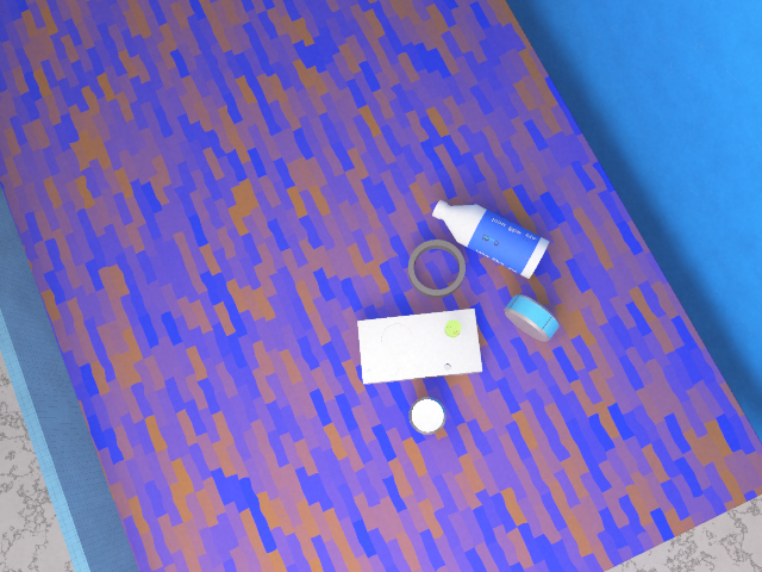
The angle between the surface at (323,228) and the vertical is 90 degrees.
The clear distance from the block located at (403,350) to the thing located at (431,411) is 3.4 cm.
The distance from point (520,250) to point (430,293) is 16.1 cm.
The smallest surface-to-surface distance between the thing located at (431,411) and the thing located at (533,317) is 17.9 cm.
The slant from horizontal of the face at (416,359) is 0 degrees.
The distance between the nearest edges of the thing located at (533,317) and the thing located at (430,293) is 8.3 cm.
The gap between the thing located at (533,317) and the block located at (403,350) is 4.7 cm.
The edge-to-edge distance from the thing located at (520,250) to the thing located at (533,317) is 3.5 cm.
